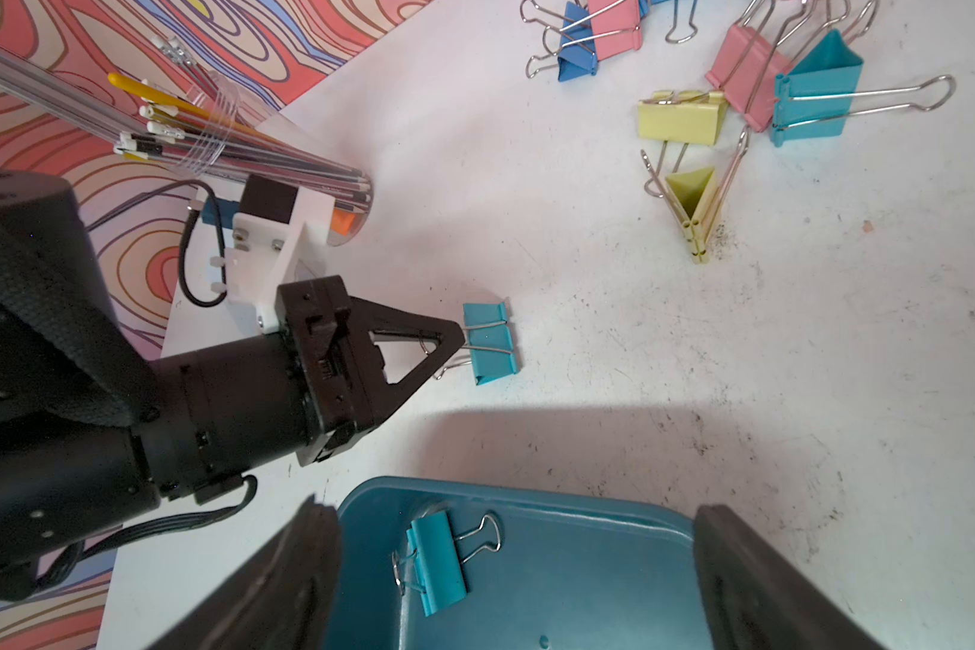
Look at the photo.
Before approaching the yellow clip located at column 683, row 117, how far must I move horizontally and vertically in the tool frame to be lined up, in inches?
right by 4.0 and up by 2.8

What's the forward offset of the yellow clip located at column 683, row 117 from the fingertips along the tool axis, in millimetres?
224

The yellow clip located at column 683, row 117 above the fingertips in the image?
Yes.

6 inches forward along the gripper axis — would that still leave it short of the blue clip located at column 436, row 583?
No.

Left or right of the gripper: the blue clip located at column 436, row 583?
left

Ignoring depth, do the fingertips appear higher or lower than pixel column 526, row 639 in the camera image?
Higher.

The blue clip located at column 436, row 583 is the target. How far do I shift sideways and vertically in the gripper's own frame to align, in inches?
left by 2.3 and down by 7.0

